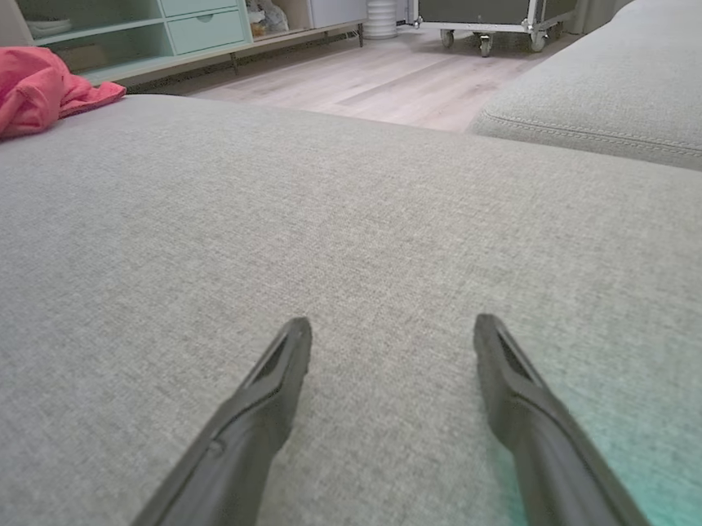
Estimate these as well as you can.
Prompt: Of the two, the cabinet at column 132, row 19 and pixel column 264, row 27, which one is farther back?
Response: pixel column 264, row 27

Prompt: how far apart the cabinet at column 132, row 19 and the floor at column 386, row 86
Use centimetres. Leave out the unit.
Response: 117

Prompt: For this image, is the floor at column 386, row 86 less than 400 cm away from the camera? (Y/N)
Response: Y

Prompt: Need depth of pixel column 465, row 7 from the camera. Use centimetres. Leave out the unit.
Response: 229

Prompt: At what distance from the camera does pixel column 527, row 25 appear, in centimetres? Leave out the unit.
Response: 214

